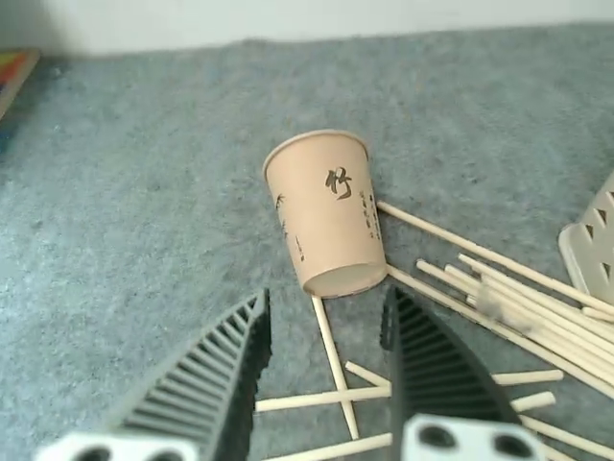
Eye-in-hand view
narrower than 5 inches, the printed paper cup? Yes.
The printed paper cup: how long? Roughly 4.1 inches.
Find the depth of the printed paper cup. Roughly 9.8 inches.
